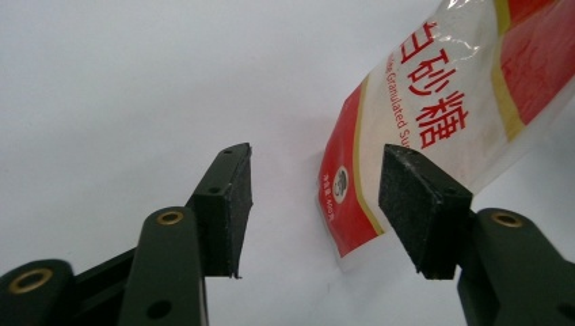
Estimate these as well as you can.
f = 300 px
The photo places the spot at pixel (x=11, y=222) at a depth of 0.157m.
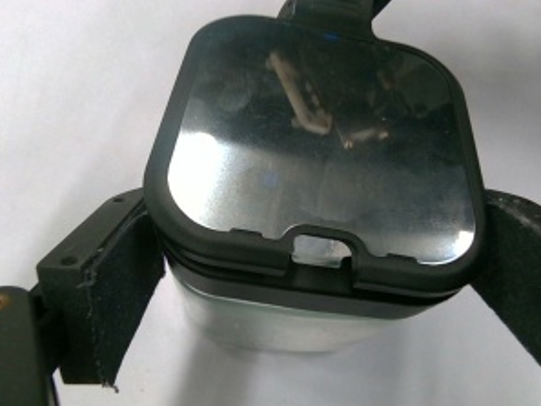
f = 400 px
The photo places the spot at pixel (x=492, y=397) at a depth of 0.153m.
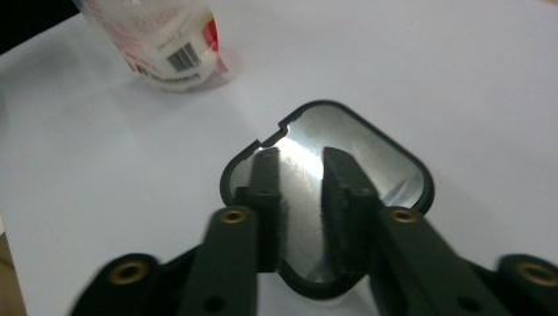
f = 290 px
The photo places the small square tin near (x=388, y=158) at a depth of 0.125m.
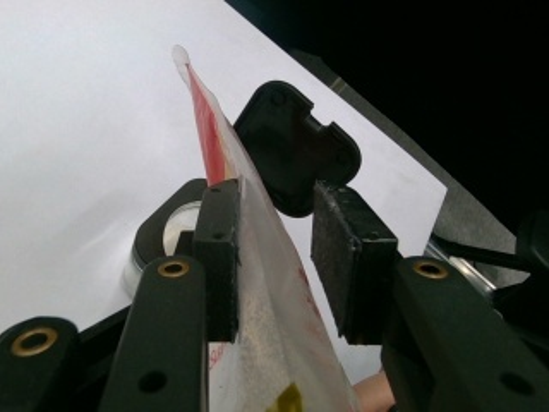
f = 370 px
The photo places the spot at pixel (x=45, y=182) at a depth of 0.275m.
